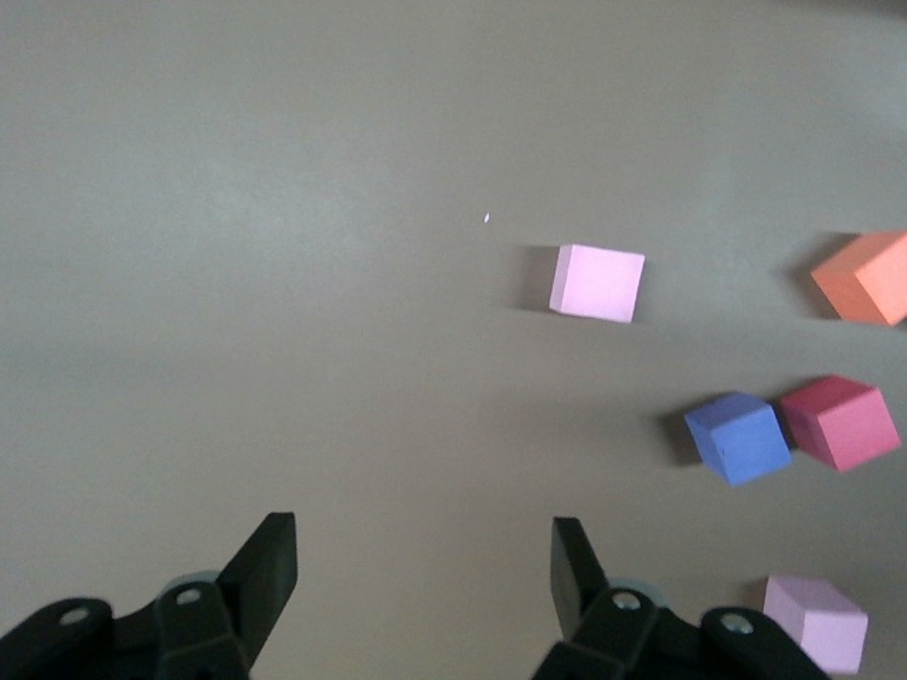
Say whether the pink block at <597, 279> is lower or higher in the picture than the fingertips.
higher
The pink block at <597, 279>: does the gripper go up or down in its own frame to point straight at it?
up
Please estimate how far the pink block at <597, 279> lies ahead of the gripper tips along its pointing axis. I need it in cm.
31.5
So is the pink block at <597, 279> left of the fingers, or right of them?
right
